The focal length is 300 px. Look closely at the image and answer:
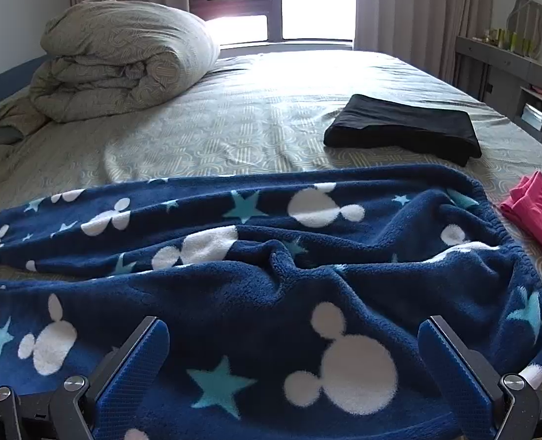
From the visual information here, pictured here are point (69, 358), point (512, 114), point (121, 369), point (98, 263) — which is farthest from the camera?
point (512, 114)

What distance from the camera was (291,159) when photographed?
484mm

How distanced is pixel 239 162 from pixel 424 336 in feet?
1.43

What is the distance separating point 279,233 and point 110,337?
7.66 inches

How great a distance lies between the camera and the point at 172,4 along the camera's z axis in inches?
65.31

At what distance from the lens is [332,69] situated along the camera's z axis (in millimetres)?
988

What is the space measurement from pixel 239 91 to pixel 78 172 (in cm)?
50.4

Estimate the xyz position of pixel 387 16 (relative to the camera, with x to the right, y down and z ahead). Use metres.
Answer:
(0.783, -1.452, 1.668)

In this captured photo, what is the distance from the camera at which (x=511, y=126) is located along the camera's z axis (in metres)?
0.59

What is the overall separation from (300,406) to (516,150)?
65.0 centimetres

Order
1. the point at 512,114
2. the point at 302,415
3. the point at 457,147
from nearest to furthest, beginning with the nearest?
the point at 302,415, the point at 457,147, the point at 512,114

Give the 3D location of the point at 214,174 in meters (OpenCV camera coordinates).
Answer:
(-0.090, -0.073, 0.476)

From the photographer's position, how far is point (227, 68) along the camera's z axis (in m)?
1.14

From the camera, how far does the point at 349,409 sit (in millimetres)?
180

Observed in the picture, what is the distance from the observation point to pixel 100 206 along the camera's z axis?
0.41 m

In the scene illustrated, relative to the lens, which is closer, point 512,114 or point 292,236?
point 292,236

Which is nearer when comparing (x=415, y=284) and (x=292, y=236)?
(x=415, y=284)

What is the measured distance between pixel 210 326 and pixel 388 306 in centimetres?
14.5

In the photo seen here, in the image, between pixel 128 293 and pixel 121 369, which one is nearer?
pixel 121 369

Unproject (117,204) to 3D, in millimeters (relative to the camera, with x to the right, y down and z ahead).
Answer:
(-230, -24, 413)

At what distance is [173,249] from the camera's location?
299mm

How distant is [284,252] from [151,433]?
0.605 ft

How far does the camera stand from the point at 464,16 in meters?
1.58
